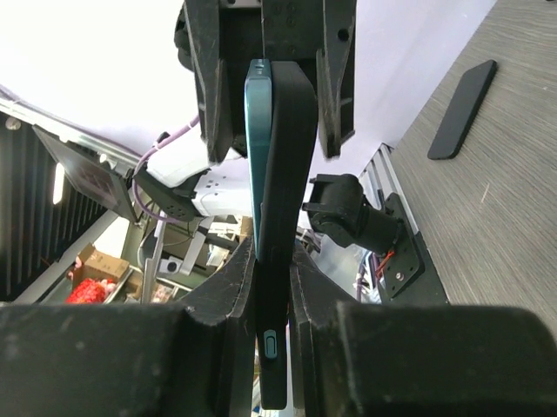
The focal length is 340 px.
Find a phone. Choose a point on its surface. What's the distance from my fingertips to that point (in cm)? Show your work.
Where the fingertips would meet: at (273, 249), depth: about 14.9 cm
Phone: at (473, 87), depth: about 48.1 cm
Ahead = object depth - fingertip depth = 48.1 - 14.9 = 33.2 cm
Right of the fingertips: about 27.8 cm
Down from the fingertips: about -19.1 cm
Straight-line distance = sqrt(ahead^2 + right^2 + down^2) = sqrt(33.2^2 + 27.8^2 + (-19.1)^2) = 47.3 cm
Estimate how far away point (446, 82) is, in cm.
59.2
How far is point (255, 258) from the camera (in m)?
0.116
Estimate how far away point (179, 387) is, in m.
0.041
